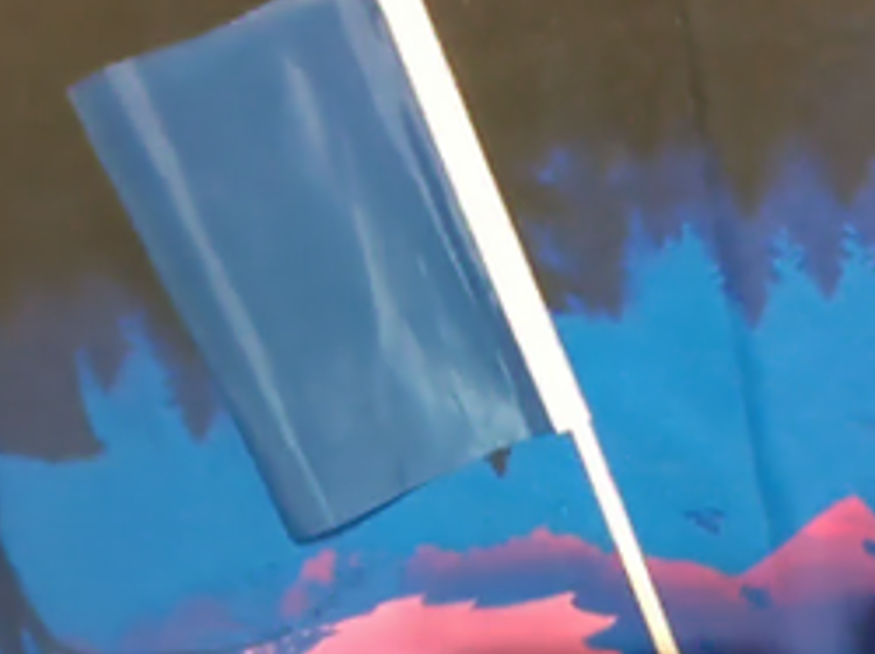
Would turning the camera left swing it toward or away from the flag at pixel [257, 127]?
Answer:
Toward.
To move the flag toward the middle of the image, do I slide it right or left?
Answer:
Right.
